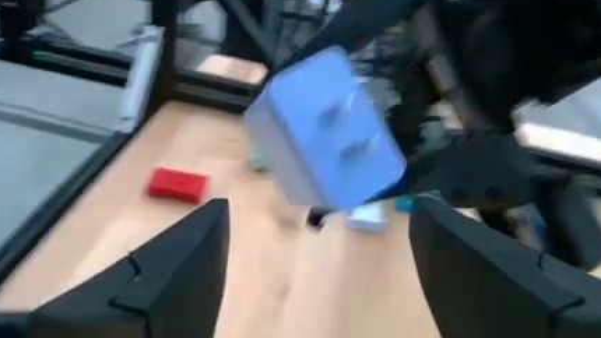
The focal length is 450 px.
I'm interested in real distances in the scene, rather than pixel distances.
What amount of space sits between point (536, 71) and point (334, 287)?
305mm

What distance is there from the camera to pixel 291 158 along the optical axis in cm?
14.4

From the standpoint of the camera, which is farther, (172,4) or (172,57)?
(172,57)

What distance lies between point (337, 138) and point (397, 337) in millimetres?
316

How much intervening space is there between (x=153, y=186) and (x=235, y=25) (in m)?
0.244

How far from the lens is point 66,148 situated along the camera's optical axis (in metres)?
1.838

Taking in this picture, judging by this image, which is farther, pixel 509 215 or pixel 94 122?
pixel 94 122

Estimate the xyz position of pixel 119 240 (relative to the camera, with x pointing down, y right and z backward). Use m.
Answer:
(0.070, -0.176, -0.438)

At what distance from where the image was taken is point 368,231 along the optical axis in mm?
514

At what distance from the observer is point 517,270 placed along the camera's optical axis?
7.2 centimetres

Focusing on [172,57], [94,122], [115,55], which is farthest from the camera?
[94,122]

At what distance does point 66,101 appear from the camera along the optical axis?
2.119 m

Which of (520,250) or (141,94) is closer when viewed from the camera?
(520,250)

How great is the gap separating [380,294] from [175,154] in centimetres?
29.7

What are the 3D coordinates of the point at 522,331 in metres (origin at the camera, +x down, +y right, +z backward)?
(0.023, 0.032, -0.068)

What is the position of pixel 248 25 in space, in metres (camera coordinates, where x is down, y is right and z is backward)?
(-0.190, -0.070, -0.587)

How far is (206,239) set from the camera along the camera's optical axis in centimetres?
8.3

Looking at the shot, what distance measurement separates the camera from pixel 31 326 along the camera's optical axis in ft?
0.117

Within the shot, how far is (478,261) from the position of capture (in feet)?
0.256

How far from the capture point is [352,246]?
489mm

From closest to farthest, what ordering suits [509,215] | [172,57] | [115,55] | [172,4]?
1. [509,215]
2. [172,4]
3. [172,57]
4. [115,55]

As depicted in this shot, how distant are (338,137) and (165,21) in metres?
0.531
